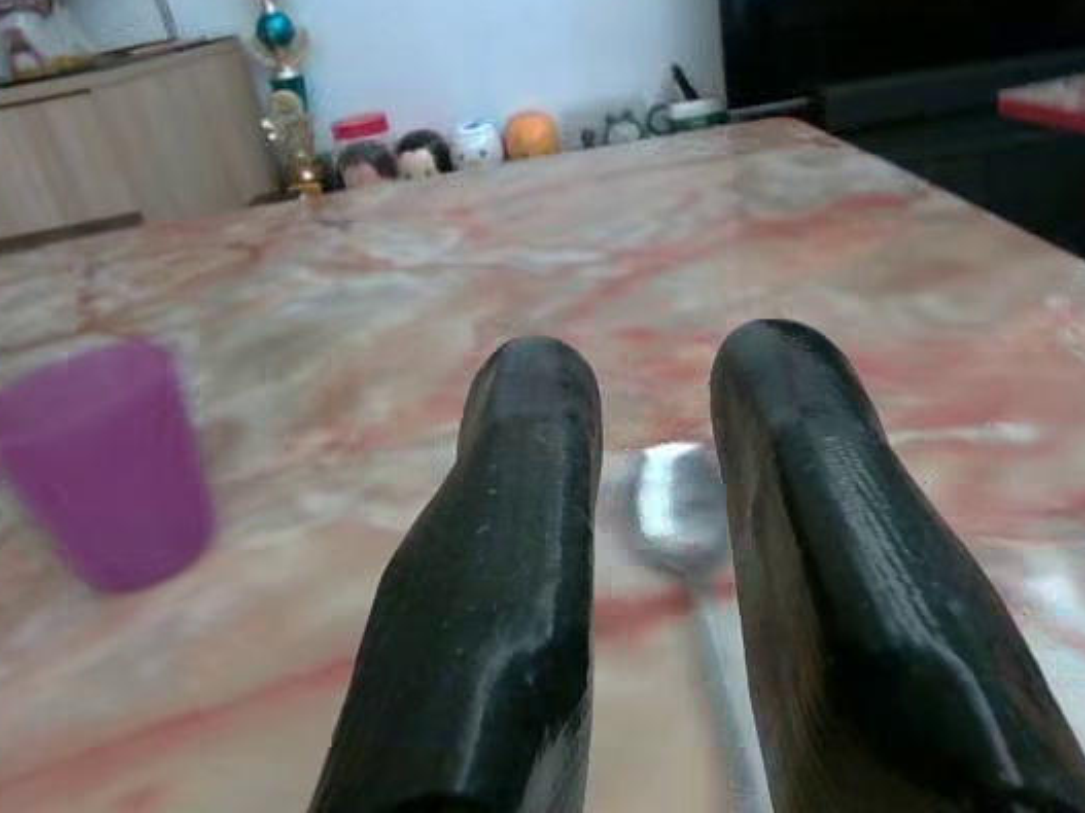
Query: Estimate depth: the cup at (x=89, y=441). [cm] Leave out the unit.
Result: 29.3
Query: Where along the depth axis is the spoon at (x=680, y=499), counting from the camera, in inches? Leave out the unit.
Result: 12.1
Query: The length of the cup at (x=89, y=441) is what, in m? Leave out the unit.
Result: 0.098
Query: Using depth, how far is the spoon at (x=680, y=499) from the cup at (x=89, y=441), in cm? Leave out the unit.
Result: 21.3
